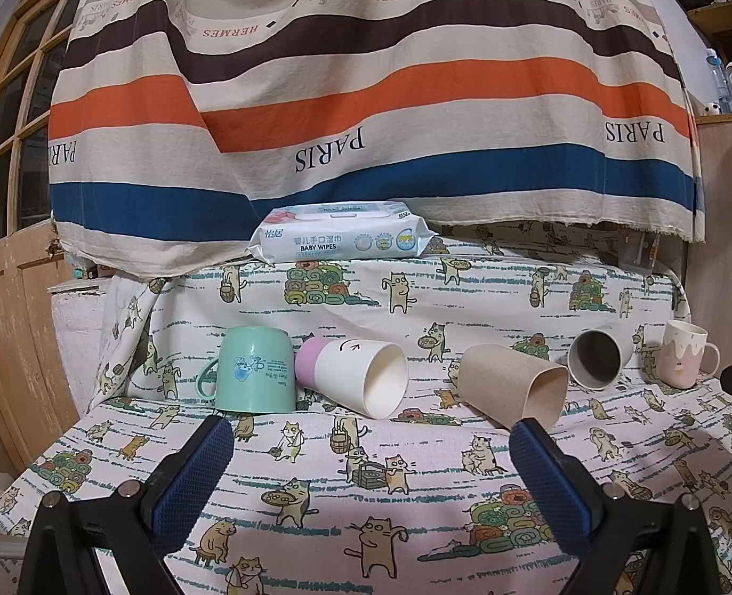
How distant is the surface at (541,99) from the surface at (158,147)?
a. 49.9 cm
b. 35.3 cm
a
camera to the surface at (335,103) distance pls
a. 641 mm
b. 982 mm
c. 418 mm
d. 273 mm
c
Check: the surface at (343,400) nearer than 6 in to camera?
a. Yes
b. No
b
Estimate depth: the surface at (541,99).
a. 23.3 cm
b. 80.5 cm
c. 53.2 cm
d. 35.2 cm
d
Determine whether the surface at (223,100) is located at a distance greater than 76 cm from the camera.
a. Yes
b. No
b
